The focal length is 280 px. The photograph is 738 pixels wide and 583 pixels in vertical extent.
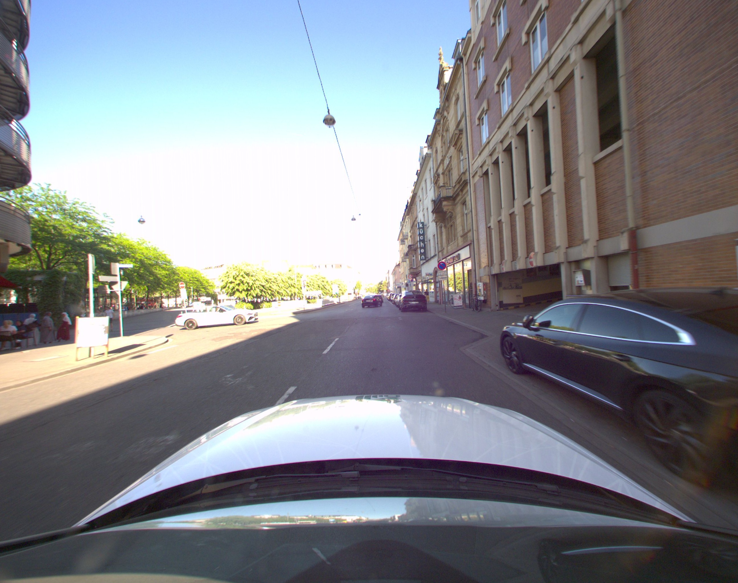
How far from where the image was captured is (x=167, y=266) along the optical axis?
53602 millimetres

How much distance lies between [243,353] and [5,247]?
30.3ft

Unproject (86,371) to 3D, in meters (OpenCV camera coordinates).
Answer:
(-7.53, 2.12, 7.24)

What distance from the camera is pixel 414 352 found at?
278 inches

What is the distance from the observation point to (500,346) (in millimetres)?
5500

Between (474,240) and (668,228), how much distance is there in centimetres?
1168

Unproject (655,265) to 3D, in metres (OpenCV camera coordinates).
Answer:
(6.49, -0.56, 6.37)

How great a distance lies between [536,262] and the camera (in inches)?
423

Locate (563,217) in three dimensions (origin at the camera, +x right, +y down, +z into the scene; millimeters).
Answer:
(6519, -2458, 9486)

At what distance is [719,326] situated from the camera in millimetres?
2099

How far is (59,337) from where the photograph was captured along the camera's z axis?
14690 mm

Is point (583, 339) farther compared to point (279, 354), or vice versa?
point (279, 354)

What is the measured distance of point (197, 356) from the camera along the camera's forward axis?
8.18 m

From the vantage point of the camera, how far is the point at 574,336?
11.0ft

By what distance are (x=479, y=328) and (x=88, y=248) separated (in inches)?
1514

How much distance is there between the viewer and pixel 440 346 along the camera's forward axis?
25.2 ft

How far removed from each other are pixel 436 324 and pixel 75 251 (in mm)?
34327

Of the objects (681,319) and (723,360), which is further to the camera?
(681,319)

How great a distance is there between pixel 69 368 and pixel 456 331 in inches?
450

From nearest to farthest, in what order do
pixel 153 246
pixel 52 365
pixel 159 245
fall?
pixel 52 365 < pixel 153 246 < pixel 159 245

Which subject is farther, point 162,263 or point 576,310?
point 162,263

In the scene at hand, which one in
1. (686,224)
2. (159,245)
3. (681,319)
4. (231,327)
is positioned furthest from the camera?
(159,245)

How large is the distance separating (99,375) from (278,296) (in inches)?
1980
